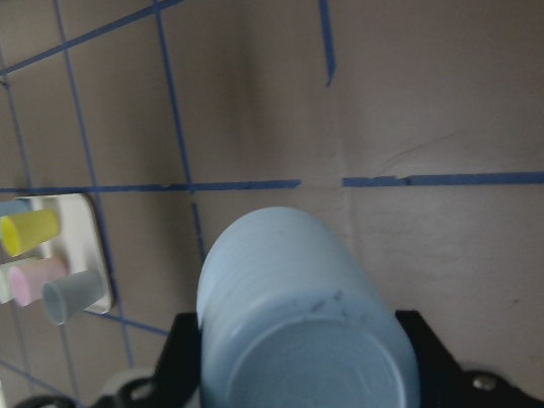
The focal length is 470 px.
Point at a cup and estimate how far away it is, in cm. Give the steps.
Location: (75, 292)
Opposite edges: (45, 307), (101, 286)
Size in pixels = √((101 - 45)² + (307 - 286)²) = 60 px
Real size ≈ 10.1 cm
Depth = focal length × real size / size in pixels = 470 × 10.1 / 60 = 79.1 cm
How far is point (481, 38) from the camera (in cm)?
38.4
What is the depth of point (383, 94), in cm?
44.6
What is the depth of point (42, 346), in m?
1.08
